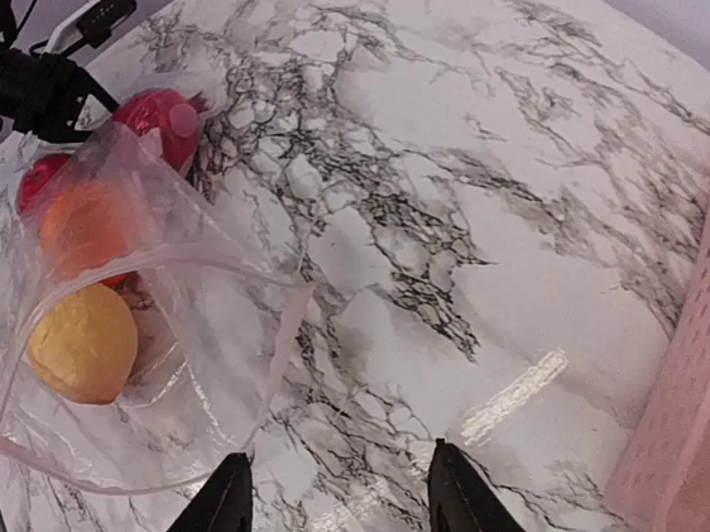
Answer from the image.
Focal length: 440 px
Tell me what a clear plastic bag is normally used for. Holding and storing items
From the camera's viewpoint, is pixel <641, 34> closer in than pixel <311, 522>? Nope
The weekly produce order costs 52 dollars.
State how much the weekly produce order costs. The weekly produce order costs 52 dollars.
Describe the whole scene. A clear plastic bag lies open on a white surface with dark marble veining, with round red, orange and yellowish items in or near it. Black gripper fingers show at the bottom edge, and another black gripper-like device is at the top left. Part of a pink object is visible along the right edge.
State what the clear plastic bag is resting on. The clear plastic bag is resting on a marble-patterned surface.
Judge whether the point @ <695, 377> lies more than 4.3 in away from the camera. Yep
